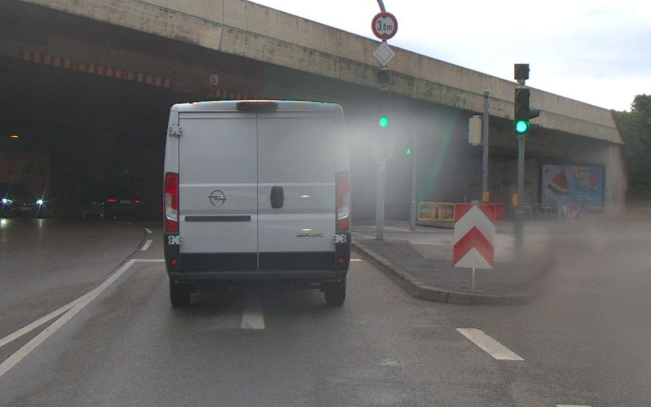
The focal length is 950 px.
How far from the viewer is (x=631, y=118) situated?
57888 millimetres

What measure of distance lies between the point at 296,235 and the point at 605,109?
160 ft

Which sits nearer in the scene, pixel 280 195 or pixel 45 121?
pixel 280 195

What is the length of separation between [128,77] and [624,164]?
124 ft

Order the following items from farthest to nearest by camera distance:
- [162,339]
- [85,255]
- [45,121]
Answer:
1. [45,121]
2. [85,255]
3. [162,339]

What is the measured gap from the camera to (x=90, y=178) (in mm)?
57811

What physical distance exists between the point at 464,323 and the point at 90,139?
1999 inches

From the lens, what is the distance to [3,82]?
32105 mm

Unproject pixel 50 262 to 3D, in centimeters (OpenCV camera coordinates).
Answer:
(-463, 95, 1589)

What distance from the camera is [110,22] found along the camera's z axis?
25802 millimetres

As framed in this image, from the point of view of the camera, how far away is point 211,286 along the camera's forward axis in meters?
10.1

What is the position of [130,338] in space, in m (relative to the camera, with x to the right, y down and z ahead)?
(-1.78, 1.18, 8.65)

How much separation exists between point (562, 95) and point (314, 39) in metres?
21.5

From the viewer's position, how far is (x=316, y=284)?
9.93 metres

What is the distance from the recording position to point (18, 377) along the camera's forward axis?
6.94 metres

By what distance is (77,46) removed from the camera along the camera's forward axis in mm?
28036

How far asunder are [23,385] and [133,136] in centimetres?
4786

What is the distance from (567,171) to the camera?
187 feet

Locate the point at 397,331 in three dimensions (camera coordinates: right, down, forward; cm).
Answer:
(69, 117, 921)

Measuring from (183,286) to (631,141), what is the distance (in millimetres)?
52186

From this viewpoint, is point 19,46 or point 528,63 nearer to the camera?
point 528,63

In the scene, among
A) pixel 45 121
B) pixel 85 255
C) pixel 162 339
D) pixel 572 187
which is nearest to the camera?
pixel 162 339

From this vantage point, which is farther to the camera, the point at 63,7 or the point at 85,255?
the point at 63,7
